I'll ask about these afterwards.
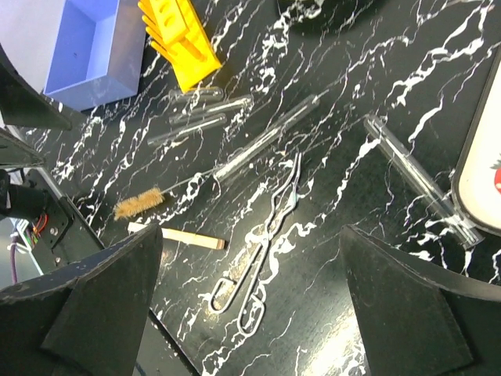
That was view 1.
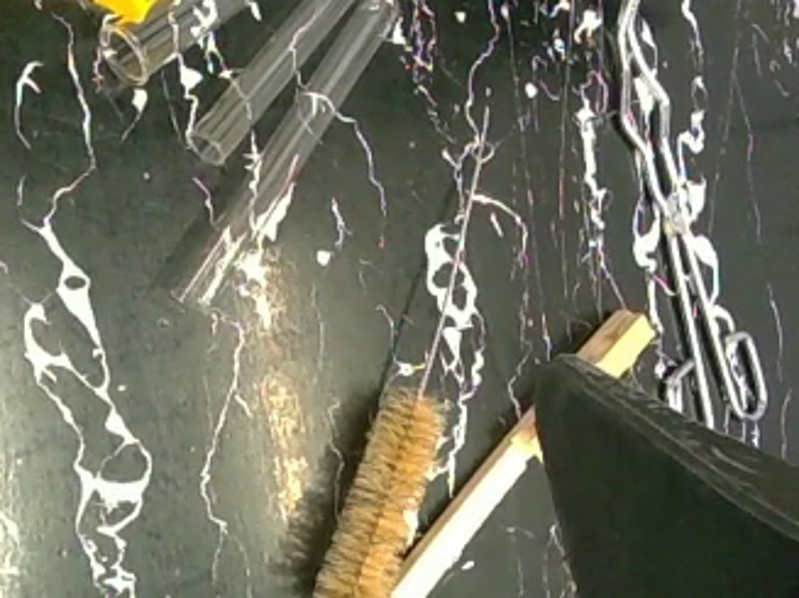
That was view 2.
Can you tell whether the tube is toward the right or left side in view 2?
left

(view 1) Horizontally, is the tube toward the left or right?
right

